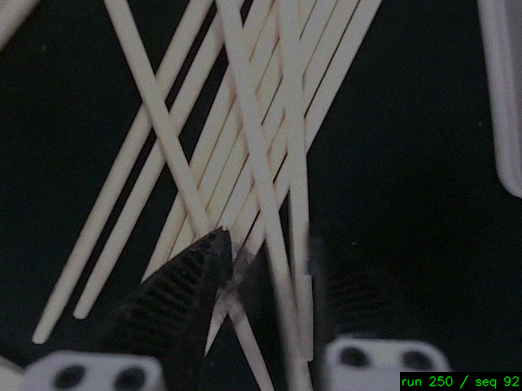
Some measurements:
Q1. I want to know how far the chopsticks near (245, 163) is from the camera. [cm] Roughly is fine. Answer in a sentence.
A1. The z-distance from the camera to the chopsticks near (245, 163) is 12 centimetres.

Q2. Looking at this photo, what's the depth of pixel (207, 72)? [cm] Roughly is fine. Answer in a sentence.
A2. Seen from the camera, pixel (207, 72) lies at a depth of 11 centimetres.

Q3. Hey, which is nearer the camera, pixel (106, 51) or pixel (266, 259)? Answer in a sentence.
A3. Between pixel (106, 51) and pixel (266, 259), the lens is nearest to pixel (106, 51).

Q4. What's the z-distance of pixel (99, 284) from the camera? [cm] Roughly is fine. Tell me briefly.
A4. Judging by eye, pixel (99, 284) is 13 centimetres from the camera.

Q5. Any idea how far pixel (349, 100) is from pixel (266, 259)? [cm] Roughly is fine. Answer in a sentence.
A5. Measured in 3D, the distance from pixel (349, 100) to pixel (266, 259) is 6 centimetres.

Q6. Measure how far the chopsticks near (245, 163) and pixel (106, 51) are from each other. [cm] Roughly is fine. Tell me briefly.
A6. Straight-line distance, the chopsticks near (245, 163) to pixel (106, 51): 5 centimetres.

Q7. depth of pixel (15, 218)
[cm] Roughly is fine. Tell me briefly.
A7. The distance between the lens and pixel (15, 218) is 12 centimetres.

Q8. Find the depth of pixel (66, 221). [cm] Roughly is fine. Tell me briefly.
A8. The distance between the lens and pixel (66, 221) is 13 centimetres.

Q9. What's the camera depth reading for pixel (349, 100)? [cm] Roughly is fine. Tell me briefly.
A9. The distance from the camera to pixel (349, 100) is 12 centimetres.

